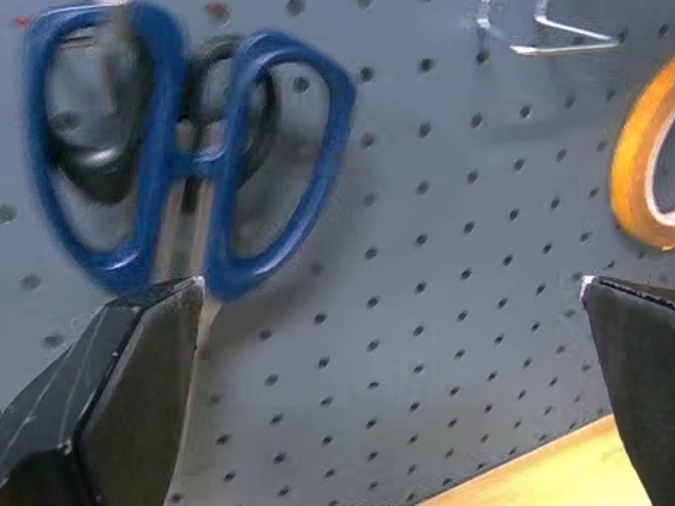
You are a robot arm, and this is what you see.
Is the blue-handled scissors at pixel (182, 158) less than 10 cm from the camera?

nope

Could you estimate how far the point at (597, 74) is from the camera?

roughly 24.2 cm

Figure out the depth difference between the point at (307, 383) and the closer point at (39, 33)

roughly 13.3 cm

Q: distance between the point at (667, 181) and the point at (39, 33)?

roughly 29.2 cm

